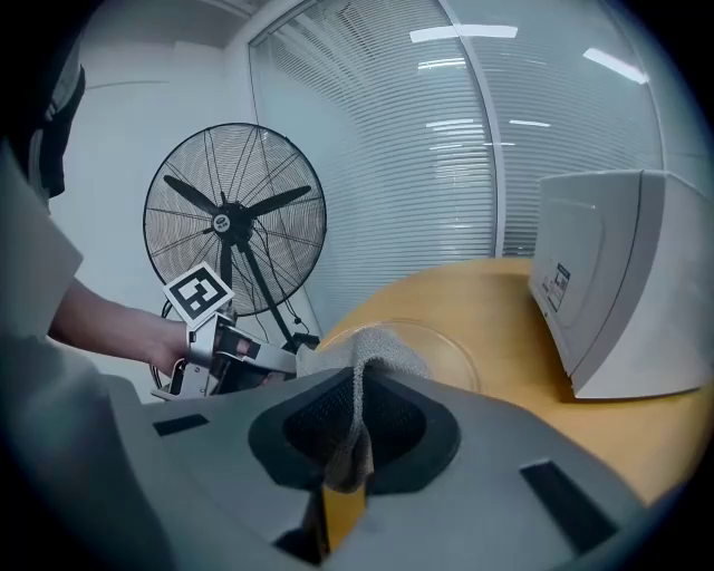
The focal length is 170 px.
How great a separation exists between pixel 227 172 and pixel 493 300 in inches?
36.04

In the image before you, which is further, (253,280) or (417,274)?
(253,280)

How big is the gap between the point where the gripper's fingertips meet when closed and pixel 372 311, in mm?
282

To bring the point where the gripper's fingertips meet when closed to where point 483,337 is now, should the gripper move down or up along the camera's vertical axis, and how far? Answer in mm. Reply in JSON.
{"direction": "down", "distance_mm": 38}

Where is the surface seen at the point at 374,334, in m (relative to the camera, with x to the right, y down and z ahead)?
(0.011, 0.034, 0.114)

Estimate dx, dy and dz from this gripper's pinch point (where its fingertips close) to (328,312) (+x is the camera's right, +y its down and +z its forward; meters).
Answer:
(-0.191, 0.132, 0.989)

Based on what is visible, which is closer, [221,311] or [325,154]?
[221,311]

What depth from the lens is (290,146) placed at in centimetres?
50.0

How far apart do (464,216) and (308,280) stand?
2.956ft

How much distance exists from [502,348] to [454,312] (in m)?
0.121

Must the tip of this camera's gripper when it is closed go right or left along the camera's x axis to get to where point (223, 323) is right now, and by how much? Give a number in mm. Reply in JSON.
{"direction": "left", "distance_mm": 151}

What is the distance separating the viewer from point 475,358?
217 millimetres

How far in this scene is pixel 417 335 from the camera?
0.285 m

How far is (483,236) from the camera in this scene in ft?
1.895

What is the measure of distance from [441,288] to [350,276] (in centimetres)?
56.0

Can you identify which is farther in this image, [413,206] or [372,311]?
[413,206]

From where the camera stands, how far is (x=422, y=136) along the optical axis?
1.622 ft

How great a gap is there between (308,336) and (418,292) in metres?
1.061

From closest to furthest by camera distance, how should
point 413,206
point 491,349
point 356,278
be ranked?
point 491,349
point 413,206
point 356,278

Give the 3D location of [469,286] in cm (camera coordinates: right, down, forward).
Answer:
(28.9, 0.3, 39.6)

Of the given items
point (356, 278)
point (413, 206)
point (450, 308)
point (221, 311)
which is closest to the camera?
point (221, 311)

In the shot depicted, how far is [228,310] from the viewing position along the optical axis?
6.95 inches

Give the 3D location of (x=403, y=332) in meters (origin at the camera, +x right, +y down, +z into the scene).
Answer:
(0.082, 0.088, 0.298)

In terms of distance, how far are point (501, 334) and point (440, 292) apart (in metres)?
0.179

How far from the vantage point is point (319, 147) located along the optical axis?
0.653 meters

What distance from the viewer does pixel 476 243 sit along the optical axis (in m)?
0.600

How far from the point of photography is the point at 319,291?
1.045 meters
